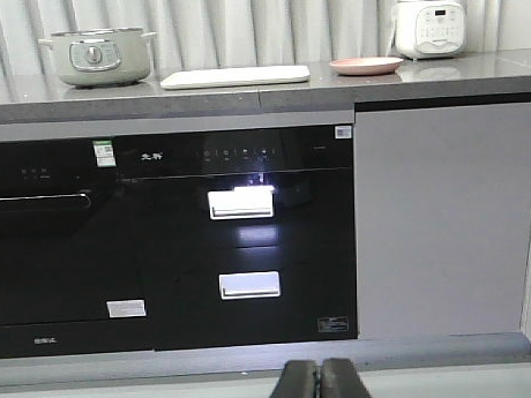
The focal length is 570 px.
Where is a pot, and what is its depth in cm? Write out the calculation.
Location: (101, 57)
Opposite edges: (55, 60), (148, 54)
Size in pixels = √((148 - 55)² + (60 - 54)²) = 93 px
Real size ≈ 23.1 cm
Distance from the camera = focal length × real size / size in pixels = 570 × 23.1 / 93 = 141.6 cm
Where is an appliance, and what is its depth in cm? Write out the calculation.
Location: (431, 25)
Opposite edges: (395, 29), (465, 29)
Size in pixels = 465 - 395 = 70 px
Real size ≈ 20.7 cm
Distance from the camera = focal length × real size / size in pixels = 570 × 20.7 / 70 = 168.6 cm
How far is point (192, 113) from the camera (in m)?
1.35
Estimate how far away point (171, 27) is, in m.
1.85
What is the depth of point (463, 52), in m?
1.84
